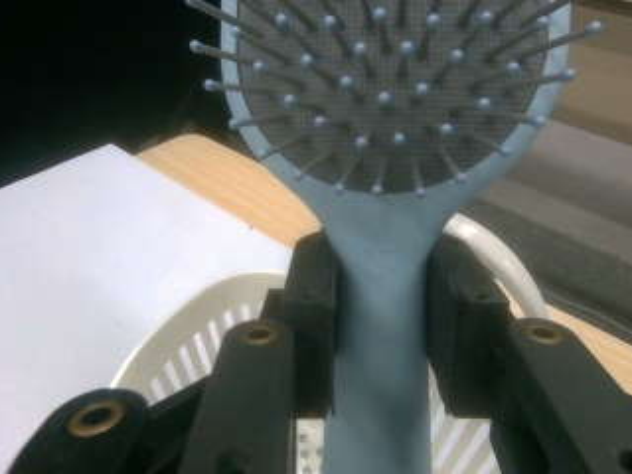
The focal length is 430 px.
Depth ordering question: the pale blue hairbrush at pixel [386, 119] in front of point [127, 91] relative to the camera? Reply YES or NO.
YES
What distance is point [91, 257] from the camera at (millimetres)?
334 millimetres.
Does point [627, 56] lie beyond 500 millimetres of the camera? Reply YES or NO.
YES
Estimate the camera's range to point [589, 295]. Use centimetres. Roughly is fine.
120 centimetres or so.
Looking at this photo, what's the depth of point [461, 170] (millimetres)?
Maybe 82 millimetres.
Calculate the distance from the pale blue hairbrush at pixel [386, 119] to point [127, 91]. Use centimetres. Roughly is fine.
Around 93 centimetres.
